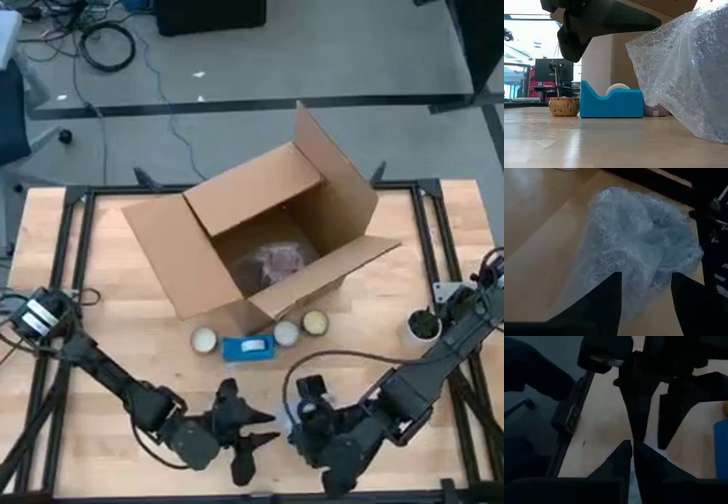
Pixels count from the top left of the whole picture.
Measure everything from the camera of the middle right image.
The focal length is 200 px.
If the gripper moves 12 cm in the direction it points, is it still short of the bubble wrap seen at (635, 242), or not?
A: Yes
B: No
B: No
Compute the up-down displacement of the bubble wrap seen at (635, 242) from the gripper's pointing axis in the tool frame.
0.5 cm up
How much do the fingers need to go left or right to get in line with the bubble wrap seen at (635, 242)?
0.4 cm to the left
